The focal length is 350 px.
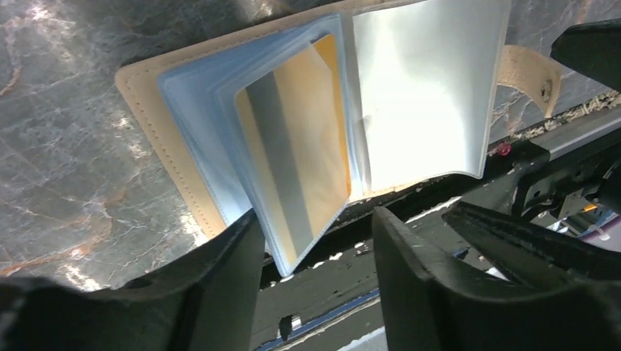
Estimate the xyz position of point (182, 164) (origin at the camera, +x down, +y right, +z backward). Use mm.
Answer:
(-5, -54, -151)

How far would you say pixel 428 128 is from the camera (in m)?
0.170

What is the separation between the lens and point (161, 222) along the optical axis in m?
0.163

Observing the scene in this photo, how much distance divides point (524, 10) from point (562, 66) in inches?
2.30

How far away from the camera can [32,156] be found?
0.421 feet

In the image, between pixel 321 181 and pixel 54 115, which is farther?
pixel 321 181

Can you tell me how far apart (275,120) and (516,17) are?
138 mm

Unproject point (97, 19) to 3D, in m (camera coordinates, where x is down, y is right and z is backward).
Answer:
(-0.049, -0.067, -0.112)

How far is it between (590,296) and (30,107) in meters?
0.153

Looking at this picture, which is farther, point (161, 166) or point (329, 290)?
point (329, 290)

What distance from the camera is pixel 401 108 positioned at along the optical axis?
164 millimetres

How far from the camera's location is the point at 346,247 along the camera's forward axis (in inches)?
8.78

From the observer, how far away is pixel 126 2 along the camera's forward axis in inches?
4.40

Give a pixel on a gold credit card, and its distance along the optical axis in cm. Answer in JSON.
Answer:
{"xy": [299, 147], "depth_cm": 13.4}

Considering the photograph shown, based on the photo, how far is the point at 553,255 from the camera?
0.087m

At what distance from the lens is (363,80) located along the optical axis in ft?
0.510

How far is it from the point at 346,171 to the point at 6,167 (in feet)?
0.439

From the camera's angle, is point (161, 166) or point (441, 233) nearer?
point (161, 166)
